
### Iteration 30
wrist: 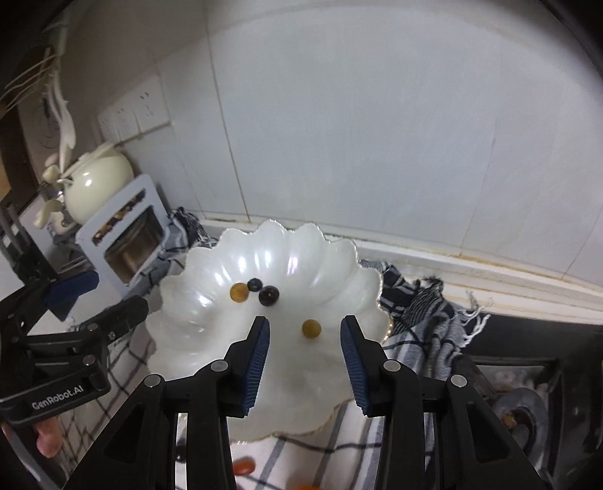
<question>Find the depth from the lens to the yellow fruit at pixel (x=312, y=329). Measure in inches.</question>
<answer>About 10.4 in from the camera.</answer>
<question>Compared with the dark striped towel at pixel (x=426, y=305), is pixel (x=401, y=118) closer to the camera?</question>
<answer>Yes.</answer>
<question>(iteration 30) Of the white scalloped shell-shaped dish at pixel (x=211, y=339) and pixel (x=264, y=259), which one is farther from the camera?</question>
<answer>My answer is pixel (x=264, y=259).</answer>

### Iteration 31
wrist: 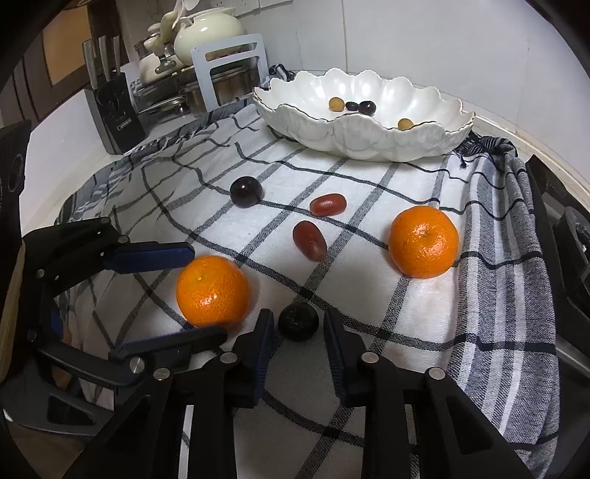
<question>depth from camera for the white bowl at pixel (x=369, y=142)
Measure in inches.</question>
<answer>Its depth is about 6.6 in.</answer>
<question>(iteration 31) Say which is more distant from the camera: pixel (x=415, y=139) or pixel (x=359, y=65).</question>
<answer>Pixel (x=359, y=65) is more distant.</answer>
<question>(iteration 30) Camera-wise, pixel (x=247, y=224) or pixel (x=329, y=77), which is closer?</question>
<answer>pixel (x=329, y=77)</answer>
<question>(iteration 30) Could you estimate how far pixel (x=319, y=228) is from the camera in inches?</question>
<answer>It's roughly 12.7 in from the lens.</answer>
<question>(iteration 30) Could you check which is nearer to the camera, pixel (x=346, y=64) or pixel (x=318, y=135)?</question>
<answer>Closer: pixel (x=346, y=64)</answer>
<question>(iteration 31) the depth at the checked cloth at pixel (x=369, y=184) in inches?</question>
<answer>7.9 in or so.</answer>
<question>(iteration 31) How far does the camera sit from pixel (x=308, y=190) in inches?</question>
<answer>Close to 7.9 in.</answer>
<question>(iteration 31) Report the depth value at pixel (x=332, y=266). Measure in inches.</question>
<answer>Roughly 5.9 in from the viewpoint.</answer>
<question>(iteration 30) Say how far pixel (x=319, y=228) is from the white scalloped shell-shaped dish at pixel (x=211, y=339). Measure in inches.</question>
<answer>It comes to 8.4 in.</answer>
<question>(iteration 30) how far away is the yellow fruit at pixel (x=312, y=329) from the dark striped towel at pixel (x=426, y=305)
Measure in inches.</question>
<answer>Around 5.6 in, point to point.</answer>
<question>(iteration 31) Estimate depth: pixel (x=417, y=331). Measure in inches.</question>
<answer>About 4.6 in from the camera.</answer>
